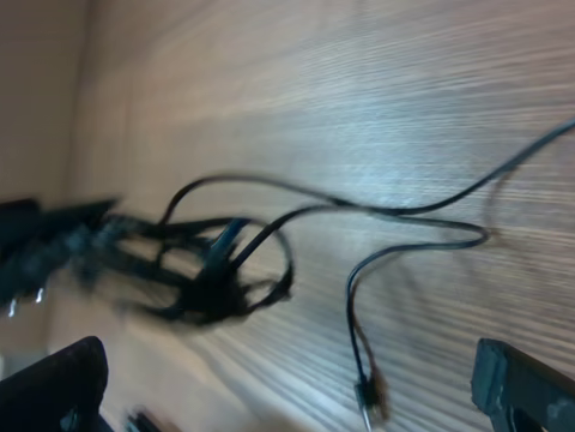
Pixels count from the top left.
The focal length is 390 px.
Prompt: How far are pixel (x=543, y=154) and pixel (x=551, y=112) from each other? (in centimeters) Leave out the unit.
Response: 2.2

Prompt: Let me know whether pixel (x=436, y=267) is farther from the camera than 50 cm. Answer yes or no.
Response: no

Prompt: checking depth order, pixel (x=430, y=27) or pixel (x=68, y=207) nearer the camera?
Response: pixel (x=68, y=207)

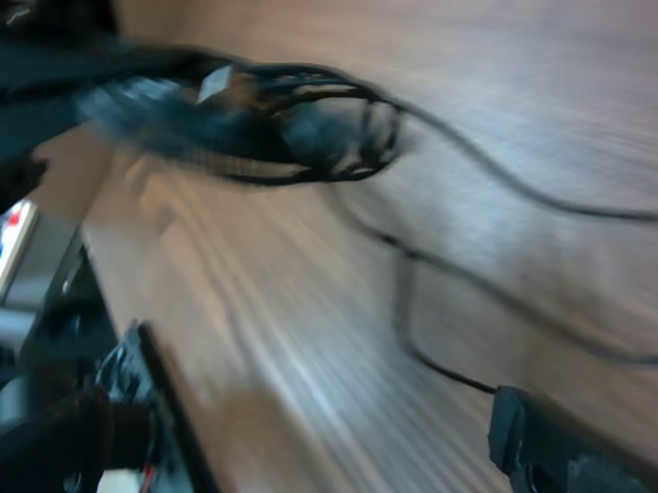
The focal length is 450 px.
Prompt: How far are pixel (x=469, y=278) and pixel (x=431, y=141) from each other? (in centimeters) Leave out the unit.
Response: 10.2

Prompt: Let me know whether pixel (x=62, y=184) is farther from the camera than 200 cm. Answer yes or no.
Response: no

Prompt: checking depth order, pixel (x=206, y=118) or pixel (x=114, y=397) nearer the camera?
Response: pixel (x=206, y=118)

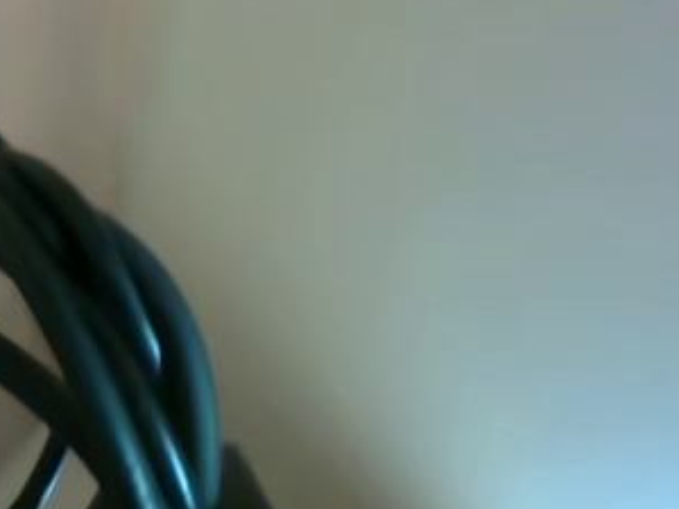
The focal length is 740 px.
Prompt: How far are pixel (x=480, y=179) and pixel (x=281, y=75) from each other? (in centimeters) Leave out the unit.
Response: 17.2

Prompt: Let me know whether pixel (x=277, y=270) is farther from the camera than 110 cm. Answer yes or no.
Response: no

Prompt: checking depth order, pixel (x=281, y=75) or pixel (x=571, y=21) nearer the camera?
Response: pixel (x=571, y=21)

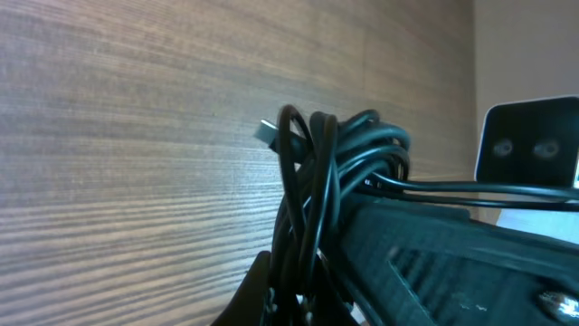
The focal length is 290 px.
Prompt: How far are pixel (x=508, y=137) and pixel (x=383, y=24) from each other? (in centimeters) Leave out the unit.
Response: 38.9

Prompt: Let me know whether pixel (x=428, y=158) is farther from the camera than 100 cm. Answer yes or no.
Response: no

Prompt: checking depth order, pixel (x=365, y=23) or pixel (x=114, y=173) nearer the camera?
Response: pixel (x=114, y=173)

